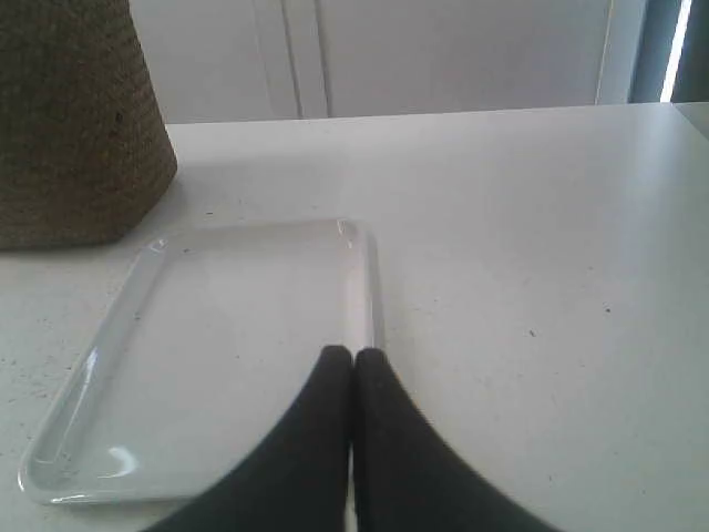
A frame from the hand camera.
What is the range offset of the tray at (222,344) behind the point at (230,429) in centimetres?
6.0cm
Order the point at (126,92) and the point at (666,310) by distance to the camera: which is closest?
the point at (666,310)
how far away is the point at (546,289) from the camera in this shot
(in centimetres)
39.8cm
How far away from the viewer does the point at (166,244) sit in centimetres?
49.8cm
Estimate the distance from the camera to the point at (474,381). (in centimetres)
33.2cm
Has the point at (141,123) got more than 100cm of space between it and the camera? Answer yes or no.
no
